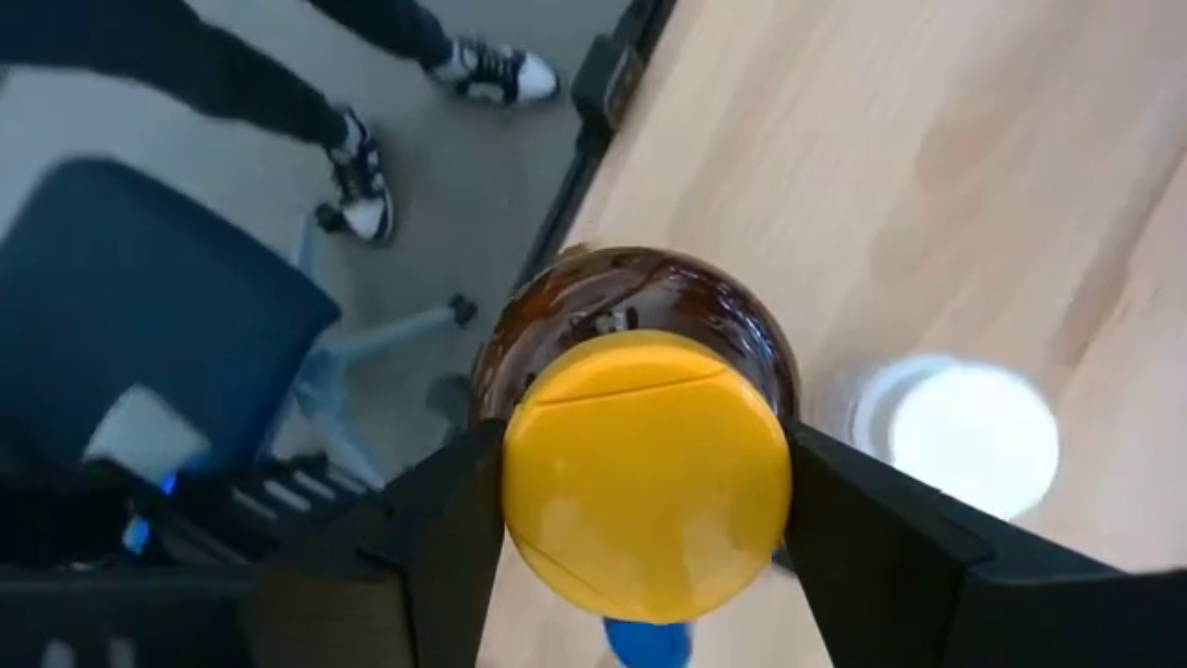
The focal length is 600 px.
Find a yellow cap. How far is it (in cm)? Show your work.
Location: (650, 461)
Edges: (503, 476), (789, 476)
Apparent size = 789 - 503 = 286 px
Physical size ≈ 4.3 cm
Distance from the camera = focal length · physical size / apparent size = 600 · 4.3 / 286 = 9.0 cm
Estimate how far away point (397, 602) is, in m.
0.058
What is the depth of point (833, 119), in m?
0.264
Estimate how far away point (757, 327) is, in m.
0.122
